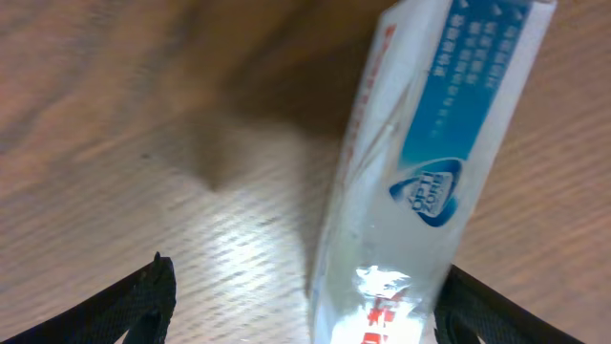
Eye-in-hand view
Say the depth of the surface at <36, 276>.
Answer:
approximately 0.135 meters
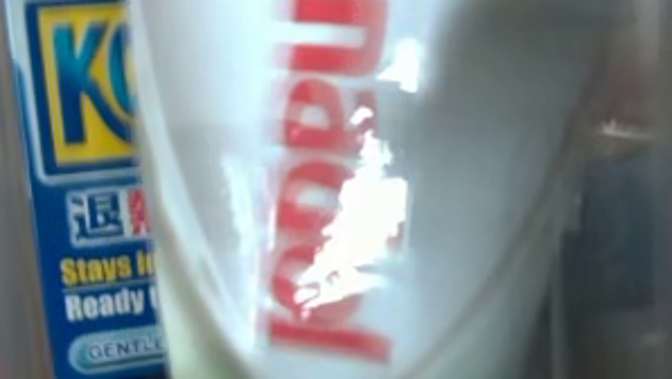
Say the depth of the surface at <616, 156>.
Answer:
approximately 0.231 meters
